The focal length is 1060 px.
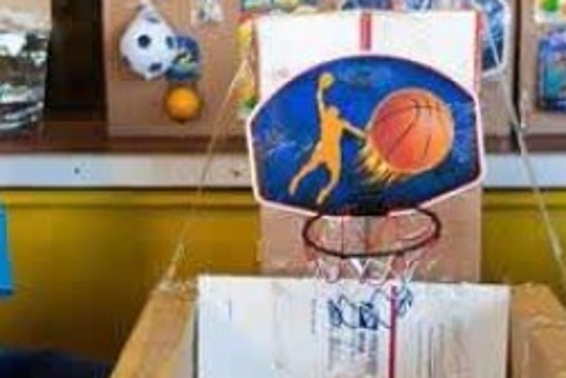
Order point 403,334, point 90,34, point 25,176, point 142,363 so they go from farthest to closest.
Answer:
1. point 90,34
2. point 25,176
3. point 403,334
4. point 142,363

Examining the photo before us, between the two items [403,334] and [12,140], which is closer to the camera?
[403,334]

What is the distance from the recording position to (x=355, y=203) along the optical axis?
1332 mm

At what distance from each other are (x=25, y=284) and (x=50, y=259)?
63 millimetres

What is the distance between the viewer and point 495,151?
1688mm

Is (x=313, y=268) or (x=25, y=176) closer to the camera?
(x=313, y=268)

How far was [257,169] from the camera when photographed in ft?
4.38

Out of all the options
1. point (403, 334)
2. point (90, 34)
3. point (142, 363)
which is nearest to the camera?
point (142, 363)

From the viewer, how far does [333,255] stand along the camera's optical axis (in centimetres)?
134

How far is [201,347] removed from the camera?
52.3 inches

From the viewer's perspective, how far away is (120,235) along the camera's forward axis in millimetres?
1772

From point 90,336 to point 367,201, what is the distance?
714 millimetres

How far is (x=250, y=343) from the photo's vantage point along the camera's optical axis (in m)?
1.33

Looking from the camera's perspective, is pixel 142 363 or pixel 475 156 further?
pixel 475 156

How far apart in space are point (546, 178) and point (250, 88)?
18.8 inches

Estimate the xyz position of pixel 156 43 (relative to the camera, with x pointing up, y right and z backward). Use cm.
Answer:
(25, -22, -179)

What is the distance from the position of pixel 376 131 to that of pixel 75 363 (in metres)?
0.62

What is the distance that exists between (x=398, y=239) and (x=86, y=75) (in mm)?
1875

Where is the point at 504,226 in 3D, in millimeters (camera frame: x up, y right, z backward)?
(-58, 349, -1714)

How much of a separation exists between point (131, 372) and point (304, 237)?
0.35 meters

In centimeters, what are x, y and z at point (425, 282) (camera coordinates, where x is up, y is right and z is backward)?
(-12, 18, -133)

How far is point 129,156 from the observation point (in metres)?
1.70

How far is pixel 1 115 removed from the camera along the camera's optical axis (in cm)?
191
